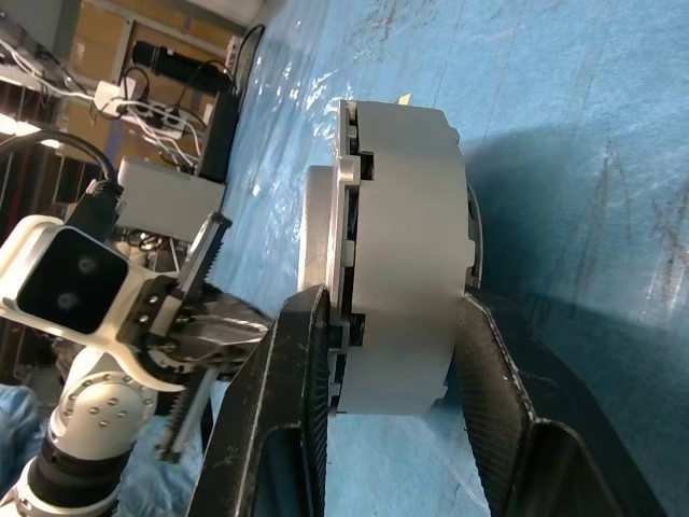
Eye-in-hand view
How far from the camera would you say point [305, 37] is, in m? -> The estimated depth of point [305, 37] from the camera is 0.426 m.
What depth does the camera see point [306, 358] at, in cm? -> Looking through the camera, point [306, 358] is about 7.0 cm away.
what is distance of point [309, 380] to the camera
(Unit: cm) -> The z-distance from the camera to point [309, 380] is 6.7 cm.
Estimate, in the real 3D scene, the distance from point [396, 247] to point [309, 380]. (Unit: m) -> Taking depth into account, point [396, 247] and point [309, 380] are 0.035 m apart.
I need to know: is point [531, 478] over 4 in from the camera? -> No
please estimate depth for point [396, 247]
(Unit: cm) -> From where the picture was taken, point [396, 247] is about 8.9 cm away.
